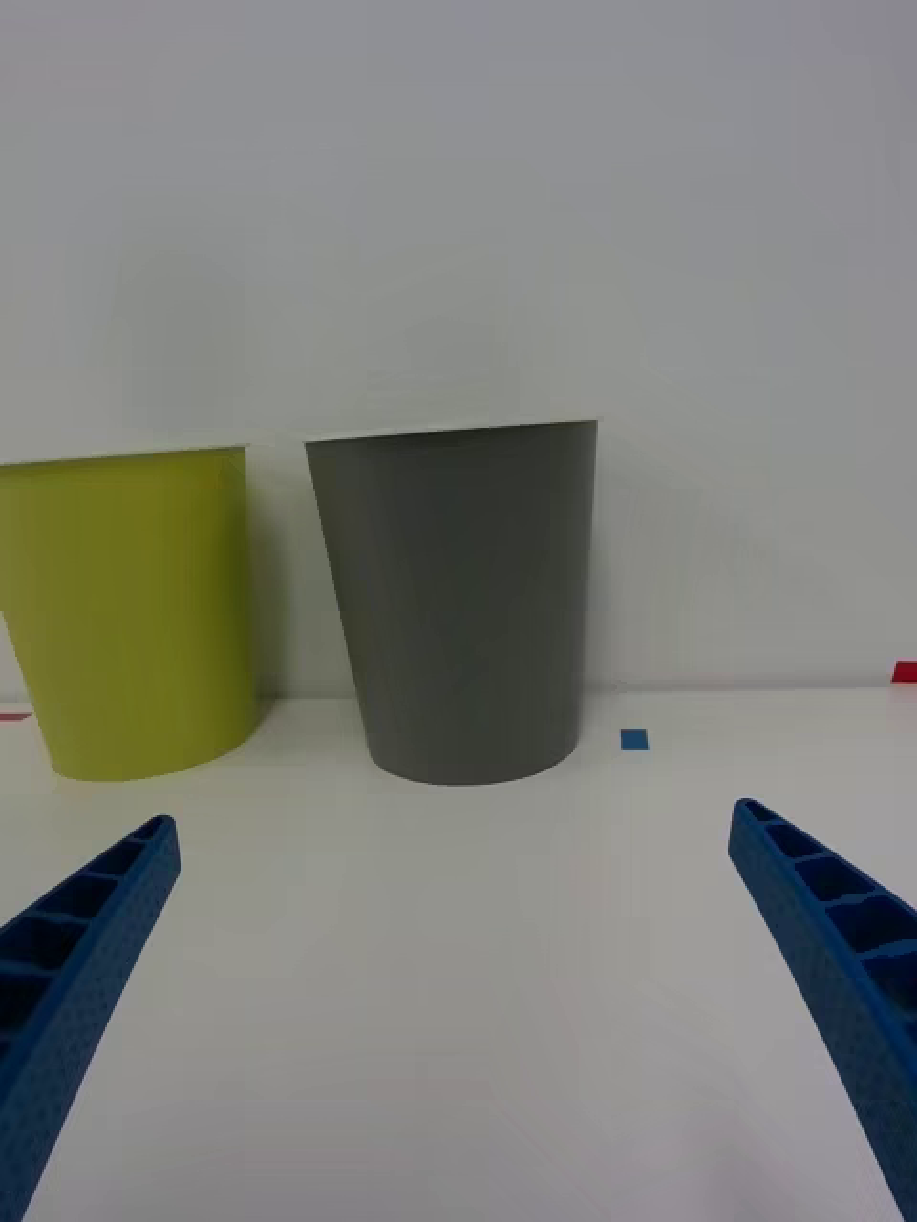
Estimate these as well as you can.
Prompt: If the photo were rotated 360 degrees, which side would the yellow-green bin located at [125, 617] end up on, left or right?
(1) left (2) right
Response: (1)

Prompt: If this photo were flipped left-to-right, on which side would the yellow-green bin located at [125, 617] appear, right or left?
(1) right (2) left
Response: (1)

